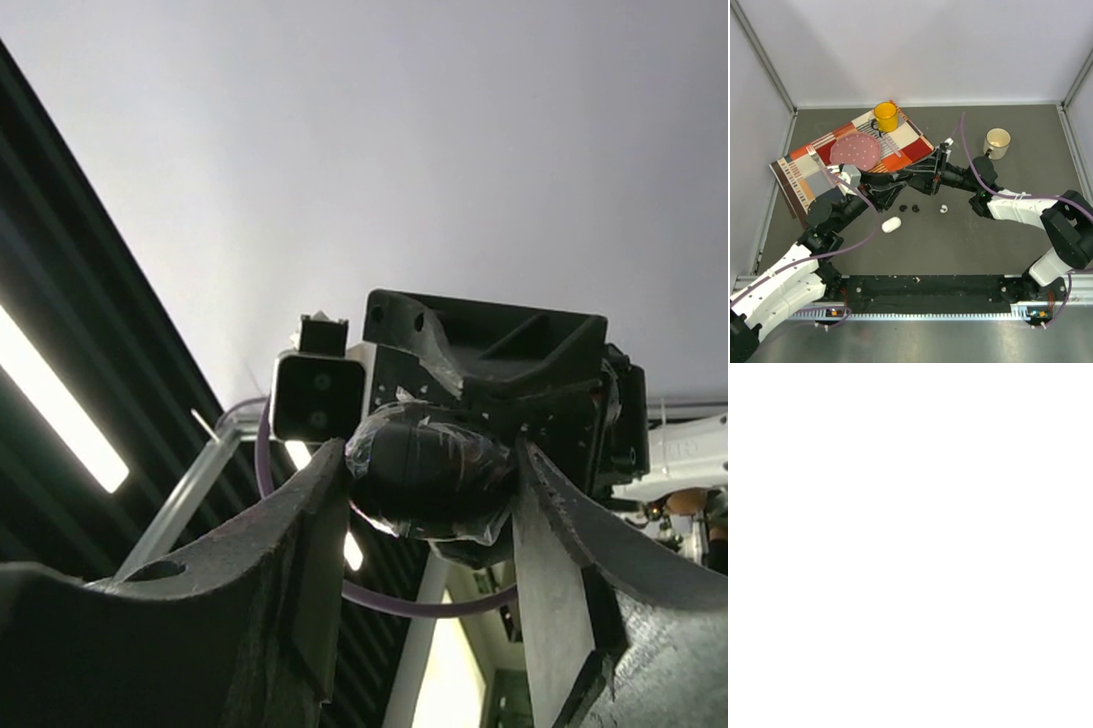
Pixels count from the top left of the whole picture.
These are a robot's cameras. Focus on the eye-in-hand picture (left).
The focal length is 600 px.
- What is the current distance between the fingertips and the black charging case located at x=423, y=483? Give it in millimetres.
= 24
